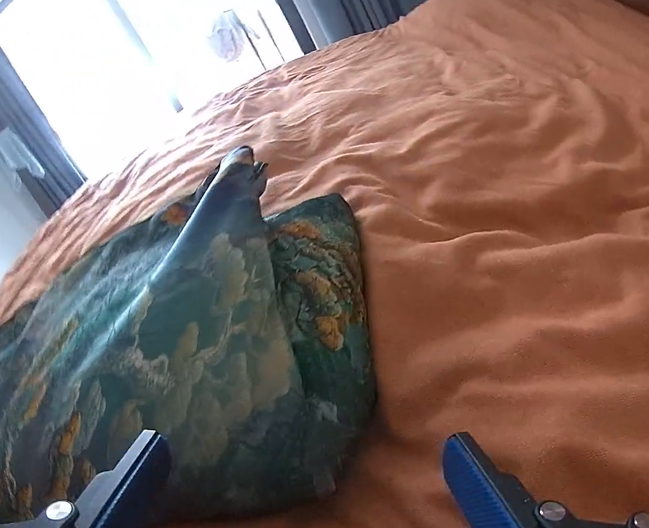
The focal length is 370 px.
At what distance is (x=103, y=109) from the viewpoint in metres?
2.187

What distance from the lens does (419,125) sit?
368mm

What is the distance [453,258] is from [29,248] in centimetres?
122.8

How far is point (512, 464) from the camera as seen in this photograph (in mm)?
108

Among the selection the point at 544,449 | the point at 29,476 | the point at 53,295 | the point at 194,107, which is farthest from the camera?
the point at 194,107

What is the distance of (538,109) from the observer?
1.040ft

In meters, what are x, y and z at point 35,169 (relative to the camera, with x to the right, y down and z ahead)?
(-1.862, -0.722, 1.827)

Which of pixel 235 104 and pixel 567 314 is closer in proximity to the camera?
pixel 567 314

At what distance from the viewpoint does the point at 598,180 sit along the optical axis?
0.690ft

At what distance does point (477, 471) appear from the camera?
0.081 meters

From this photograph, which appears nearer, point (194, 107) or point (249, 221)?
point (249, 221)

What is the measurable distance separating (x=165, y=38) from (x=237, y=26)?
52.0 centimetres

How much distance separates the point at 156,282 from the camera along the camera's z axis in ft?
0.623

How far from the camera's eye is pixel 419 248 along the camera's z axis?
8.86 inches

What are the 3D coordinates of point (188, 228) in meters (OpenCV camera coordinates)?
(-0.082, -0.023, 0.216)

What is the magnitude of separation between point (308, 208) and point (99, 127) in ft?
9.095

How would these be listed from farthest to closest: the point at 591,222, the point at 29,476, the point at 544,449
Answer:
the point at 591,222 > the point at 29,476 > the point at 544,449

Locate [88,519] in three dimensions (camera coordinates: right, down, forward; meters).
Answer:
(-0.053, 0.054, 0.054)

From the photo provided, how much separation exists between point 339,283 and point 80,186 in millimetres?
2735

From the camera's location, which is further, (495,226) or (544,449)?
(495,226)

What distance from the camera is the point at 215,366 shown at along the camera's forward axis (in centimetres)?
15.0

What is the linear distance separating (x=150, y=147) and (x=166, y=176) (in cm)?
50.3

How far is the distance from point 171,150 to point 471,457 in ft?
2.762
